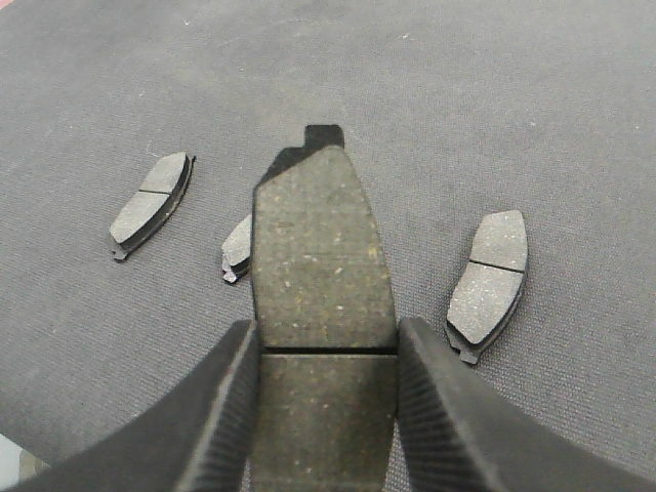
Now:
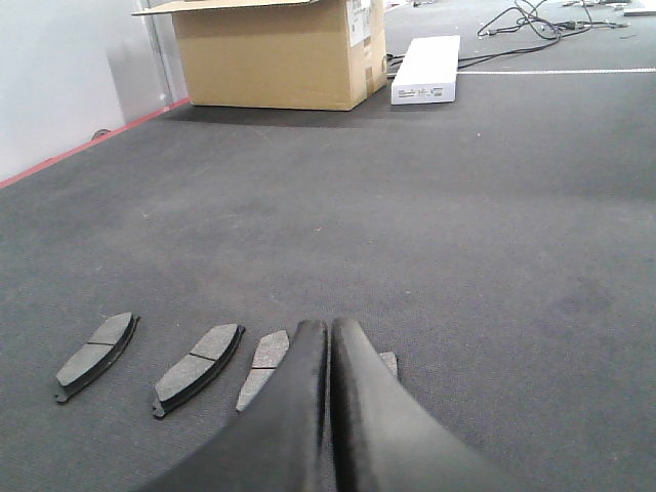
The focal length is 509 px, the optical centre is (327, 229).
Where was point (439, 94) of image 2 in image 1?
out of view
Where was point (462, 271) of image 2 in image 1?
[609, 91]
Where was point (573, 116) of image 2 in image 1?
out of view
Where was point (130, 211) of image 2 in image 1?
[169, 18]
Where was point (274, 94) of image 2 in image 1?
out of view
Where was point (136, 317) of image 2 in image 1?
[191, 157]
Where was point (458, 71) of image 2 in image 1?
out of view
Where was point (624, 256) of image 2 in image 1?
out of view
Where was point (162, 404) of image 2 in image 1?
[233, 268]
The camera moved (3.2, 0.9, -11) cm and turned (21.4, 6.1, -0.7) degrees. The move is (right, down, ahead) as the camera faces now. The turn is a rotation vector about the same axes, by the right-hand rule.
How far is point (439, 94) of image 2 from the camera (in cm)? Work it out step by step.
In image 1: out of view, so can't triangulate
Depth by eye ≈ 111.2 cm
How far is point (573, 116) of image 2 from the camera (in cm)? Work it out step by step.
In image 1: out of view, so can't triangulate
Depth by eye ≈ 95.4 cm
